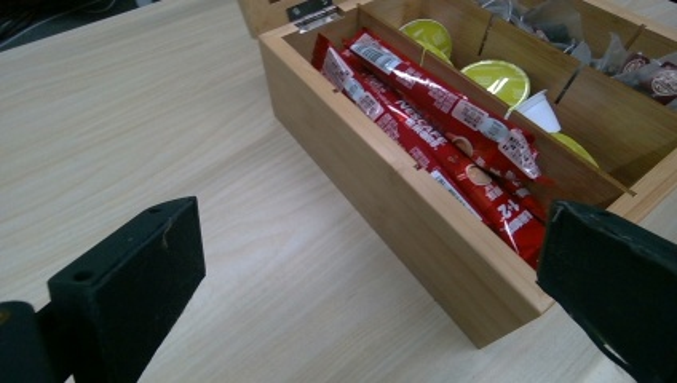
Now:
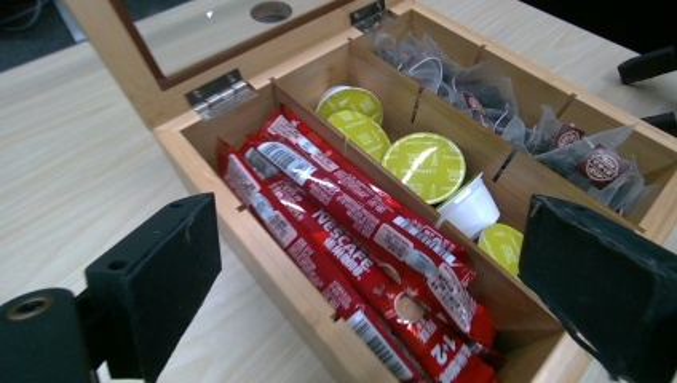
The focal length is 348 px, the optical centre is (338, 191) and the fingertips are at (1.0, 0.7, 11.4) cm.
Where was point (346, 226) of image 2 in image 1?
[425, 109]
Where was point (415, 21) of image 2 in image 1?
out of view
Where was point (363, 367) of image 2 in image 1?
[443, 203]
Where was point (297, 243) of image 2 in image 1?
[384, 117]
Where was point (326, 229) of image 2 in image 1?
[407, 112]
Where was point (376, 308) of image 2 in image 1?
[449, 172]
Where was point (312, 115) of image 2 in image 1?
[394, 32]
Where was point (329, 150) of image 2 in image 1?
[408, 61]
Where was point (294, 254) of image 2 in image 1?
[381, 126]
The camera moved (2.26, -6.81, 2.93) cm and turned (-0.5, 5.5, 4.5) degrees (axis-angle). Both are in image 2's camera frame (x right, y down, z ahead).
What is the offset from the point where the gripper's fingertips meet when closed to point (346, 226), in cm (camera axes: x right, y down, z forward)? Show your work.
Same point in image 1: (425, 109)
Lens distortion: small
With the camera's turn undone = (425, 109) rotated by (0.5, -5.5, -4.5) degrees = (384, 102)
Disparity in y = 102 - 226 = -124 px
Pixels from centre = 102 - 191 = -89 px
Depth = (focal length * move down - pixels from centre * move ahead) / disparity = (348 * (-6.81) - (-89) * 2.93) / (-124) = (-2369.88 - (-260.77)) / (-124) = -2109.11 / (-124) = 17.0 cm
Right of the camera = (x - centre x) * depth / focal length = (346 - 338) * 17.0 / 348 = 0.4 cm
Down from the camera = (y - centre y) * depth / focal length = (226 - 191) * 17.0 / 348 = 1.7 cm
Offset = (right, down, depth) - fingertips = (0.4, 1.7, 17.0) - (1.0, 0.7, 11.4) = (-0.6, 1.0, 5.6) cm
Would closing now pinch that exact spot? no
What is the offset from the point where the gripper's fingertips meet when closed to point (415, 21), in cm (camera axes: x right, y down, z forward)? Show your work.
Same point in image 1: out of view, so can't triangulate
Depth by eye: about 27.9 cm
Right of the camera: about 6.2 cm
Down from the camera: about -13.8 cm
Offset = (right, down, depth) - fingertips = (6.2, -13.8, 27.9) - (1.0, 0.7, 11.4) = (5.2, -14.5, 16.5) cm
Would closing now pinch that exact spot? no
